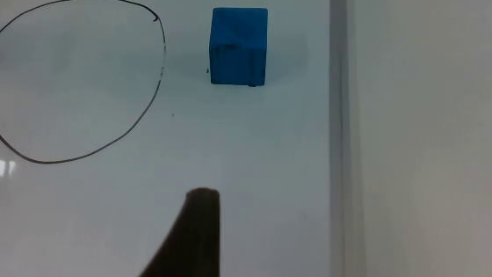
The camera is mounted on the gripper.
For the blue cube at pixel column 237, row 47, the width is 4.7 cm.
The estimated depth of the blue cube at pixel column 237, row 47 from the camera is 43.6 cm.
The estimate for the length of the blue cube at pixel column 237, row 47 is 6.7 cm.
